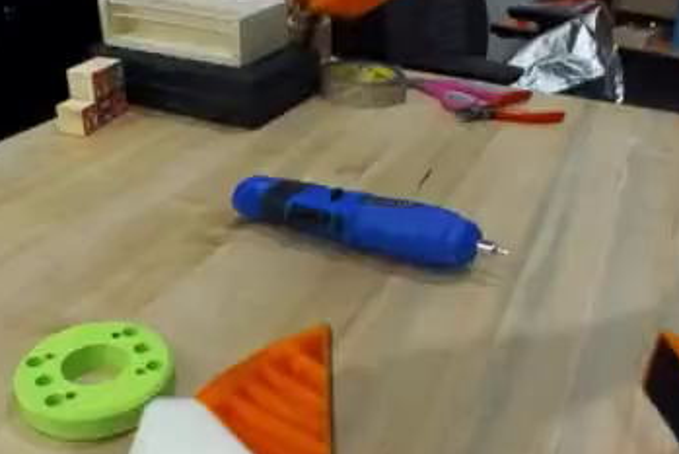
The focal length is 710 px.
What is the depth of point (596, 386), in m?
0.441
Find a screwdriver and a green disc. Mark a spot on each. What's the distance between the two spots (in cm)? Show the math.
Screwdriver: pixel (419, 234), depth: about 52.5 cm
Green disc: pixel (94, 371), depth: about 42.9 cm
Difference across the image: about 22.9 cm
Depth difference = 52.5 - 42.9 = 9.6 cm
Total distance = sqrt(difference across the image^2 + depth difference^2) = sqrt(22.9^2 + 9.6^2) = 24.8 cm
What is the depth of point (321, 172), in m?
0.694
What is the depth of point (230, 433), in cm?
15.1
